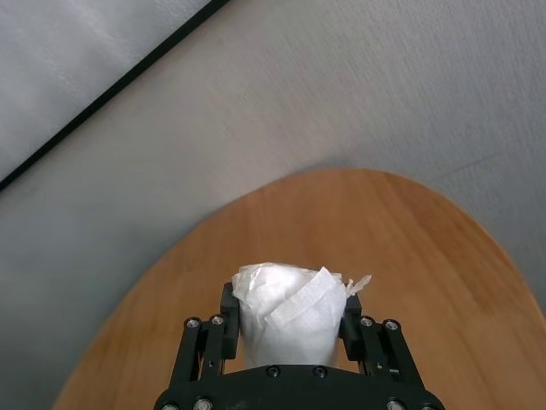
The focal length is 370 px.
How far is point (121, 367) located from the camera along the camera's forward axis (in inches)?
18.63

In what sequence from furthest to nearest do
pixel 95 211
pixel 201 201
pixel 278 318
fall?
pixel 95 211, pixel 201 201, pixel 278 318

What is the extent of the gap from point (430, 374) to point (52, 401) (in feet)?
5.774

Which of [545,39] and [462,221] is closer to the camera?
[462,221]

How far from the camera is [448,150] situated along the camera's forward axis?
500 mm

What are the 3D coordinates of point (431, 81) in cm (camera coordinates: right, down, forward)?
(19.2, -14.9, 44.2)

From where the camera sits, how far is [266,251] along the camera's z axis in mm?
457

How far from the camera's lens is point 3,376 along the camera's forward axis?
1.360 metres

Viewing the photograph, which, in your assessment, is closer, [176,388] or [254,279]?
[176,388]

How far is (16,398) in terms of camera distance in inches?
60.18

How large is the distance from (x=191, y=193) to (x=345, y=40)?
0.339m

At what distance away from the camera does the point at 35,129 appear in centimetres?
52.8

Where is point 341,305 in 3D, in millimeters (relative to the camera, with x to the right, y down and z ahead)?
(27, 40, 144)

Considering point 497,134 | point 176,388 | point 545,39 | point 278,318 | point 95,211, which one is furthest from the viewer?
point 95,211

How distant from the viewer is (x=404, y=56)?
1.395ft

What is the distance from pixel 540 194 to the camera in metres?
0.529

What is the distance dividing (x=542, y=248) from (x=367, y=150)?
13.56 inches

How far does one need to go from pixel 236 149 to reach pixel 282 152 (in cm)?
6.9

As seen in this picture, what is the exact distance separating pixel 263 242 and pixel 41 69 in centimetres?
36.8

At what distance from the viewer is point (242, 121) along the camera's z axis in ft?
1.666

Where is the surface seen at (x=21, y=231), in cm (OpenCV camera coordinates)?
(-51.9, 5.6, 73.6)

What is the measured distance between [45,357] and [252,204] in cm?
107.9

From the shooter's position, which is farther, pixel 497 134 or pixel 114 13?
pixel 497 134
